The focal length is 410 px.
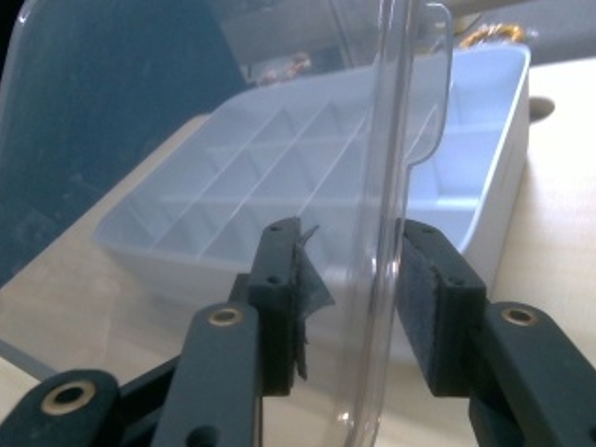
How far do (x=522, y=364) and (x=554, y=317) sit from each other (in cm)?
19.5

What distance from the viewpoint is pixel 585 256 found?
237 mm

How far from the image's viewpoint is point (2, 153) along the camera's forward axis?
0.273 metres

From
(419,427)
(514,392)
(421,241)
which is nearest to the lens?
(514,392)

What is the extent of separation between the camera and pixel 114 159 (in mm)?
252

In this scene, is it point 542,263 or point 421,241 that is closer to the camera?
point 421,241

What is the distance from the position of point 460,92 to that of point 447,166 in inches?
2.87

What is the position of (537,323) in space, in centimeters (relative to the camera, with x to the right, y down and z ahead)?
(4.2, 1.8, 7.0)

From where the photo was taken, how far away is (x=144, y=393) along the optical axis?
0.214ft

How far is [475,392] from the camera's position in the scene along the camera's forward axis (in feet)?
0.241

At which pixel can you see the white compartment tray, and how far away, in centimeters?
(503, 168), 22.8 centimeters

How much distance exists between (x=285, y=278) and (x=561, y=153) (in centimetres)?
31.3

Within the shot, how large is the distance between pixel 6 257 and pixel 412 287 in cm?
28.1

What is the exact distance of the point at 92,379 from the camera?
0.202 ft

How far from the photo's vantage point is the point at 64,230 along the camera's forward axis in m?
0.266

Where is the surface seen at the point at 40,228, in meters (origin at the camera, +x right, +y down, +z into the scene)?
(-0.169, 0.003, 0.269)

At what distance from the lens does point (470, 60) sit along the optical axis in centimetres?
31.3

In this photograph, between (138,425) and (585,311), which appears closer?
(138,425)
